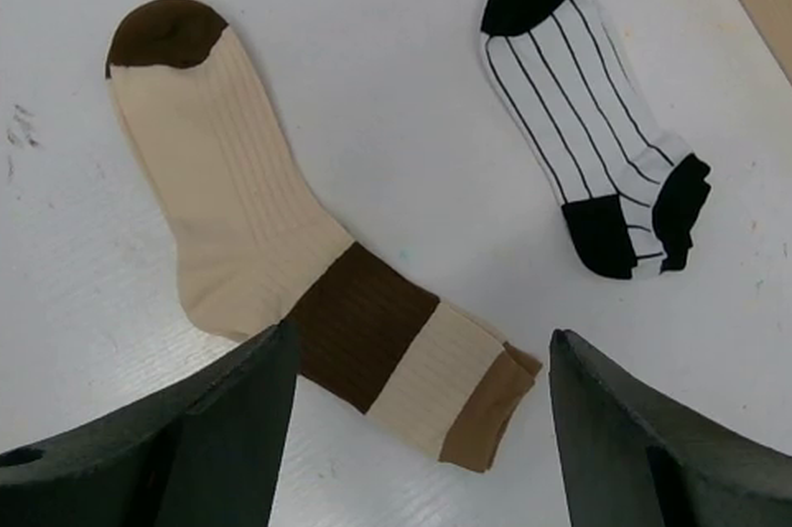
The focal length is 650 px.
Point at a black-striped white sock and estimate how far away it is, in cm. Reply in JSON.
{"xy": [631, 186], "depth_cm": 40.0}
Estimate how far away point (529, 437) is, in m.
0.383
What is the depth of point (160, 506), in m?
0.080
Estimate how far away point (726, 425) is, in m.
0.405
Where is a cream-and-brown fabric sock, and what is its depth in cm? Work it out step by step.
Pixel: (264, 256)
Edges: (107, 60), (483, 470)
Apparent size = √((483 - 107)² + (470 - 60)²) = 556 px
Real size ≈ 30.8 cm
Distance = focal length · real size / apparent size = 650 · 30.8 / 556 = 36.0 cm
